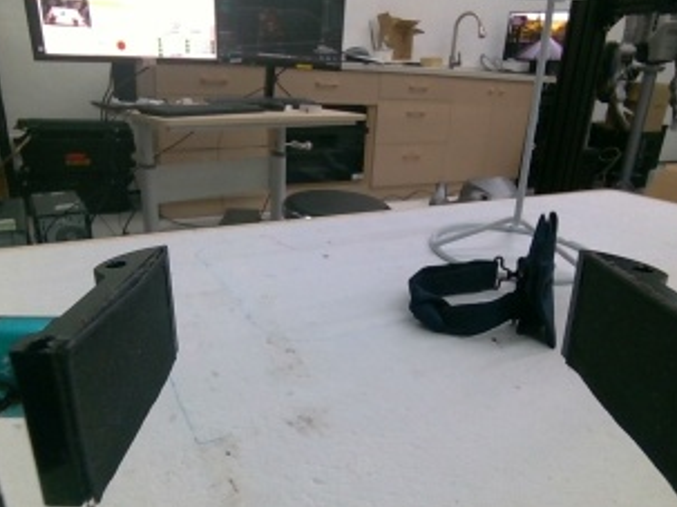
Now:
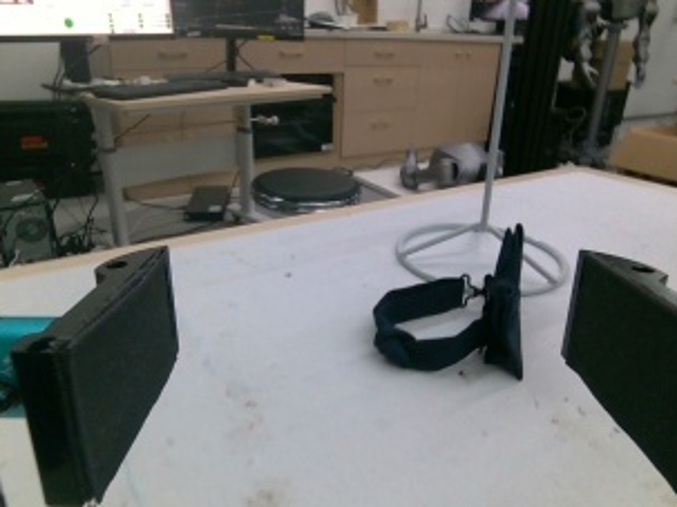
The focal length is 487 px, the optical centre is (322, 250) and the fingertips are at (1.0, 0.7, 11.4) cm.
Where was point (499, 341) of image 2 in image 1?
[533, 310]
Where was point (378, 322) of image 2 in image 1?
[413, 290]
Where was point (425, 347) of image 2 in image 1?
[459, 311]
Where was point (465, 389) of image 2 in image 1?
[498, 352]
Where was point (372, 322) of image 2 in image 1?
[406, 292]
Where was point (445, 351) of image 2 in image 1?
[479, 318]
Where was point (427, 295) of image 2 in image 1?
[461, 274]
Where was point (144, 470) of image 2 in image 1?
[190, 393]
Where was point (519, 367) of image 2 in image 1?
[552, 336]
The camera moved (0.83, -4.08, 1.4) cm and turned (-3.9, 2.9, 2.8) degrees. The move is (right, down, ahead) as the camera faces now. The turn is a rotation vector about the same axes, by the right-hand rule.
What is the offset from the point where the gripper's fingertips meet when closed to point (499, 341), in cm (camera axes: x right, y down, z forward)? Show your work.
Match in image 1: (533, 310)
Lens distortion: small
With the camera's turn undone = (533, 310) rotated by (3.9, -2.9, -2.8) degrees = (505, 266)
Shift in y = 266 − 341 = -75 px
Pixels from centre = 266 − 250 = 16 px
Depth = (focal length × move down − pixels from centre × move ahead) / shift = (487 × (-4.08) − 16 × 1.4) / (-75) = (-1986.96 − 22.4) / (-75) = -2009.36 / (-75) = 26.8 cm
Right of the camera = (x − centre x) × depth / focal length = (499 − 322) × 26.8 / 487 = 9.7 cm
Down from the camera = (y − centre y) × depth / focal length = (341 − 250) × 26.8 / 487 = 5.0 cm
From the fingertips = (right, down, depth) − fingertips = (9.7, 5.0, 26.8) − (1.0, 0.7, 11.4) = (8.7, 4.3, 15.4) cm
Would the fingertips close on that exact spot? no
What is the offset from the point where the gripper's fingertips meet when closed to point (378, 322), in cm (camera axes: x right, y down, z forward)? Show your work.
Match in image 1: (413, 290)
Lens distortion: small
With the camera's turn undone = (413, 290) rotated by (3.9, -2.9, -2.8) degrees = (388, 253)
Shift in y = 253 − 322 = -69 px
Pixels from centre = 253 − 250 = 3 px
Depth = (focal length × move down − pixels from centre × move ahead) / shift = (487 × (-4.08) − 3 × 1.4) / (-69) = (-1986.96 − 4.2) / (-69) = -1991.16 / (-69) = 28.9 cm
Right of the camera = (x − centre x) × depth / focal length = (378 − 322) × 28.9 / 487 = 3.3 cm
Down from the camera = (y − centre y) × depth / focal length = (322 − 250) × 28.9 / 487 = 4.3 cm
From the fingertips = (right, down, depth) − fingertips = (3.3, 4.3, 28.9) − (1.0, 0.7, 11.4) = (2.3, 3.6, 17.5) cm
Would the fingertips close on that exact spot? no
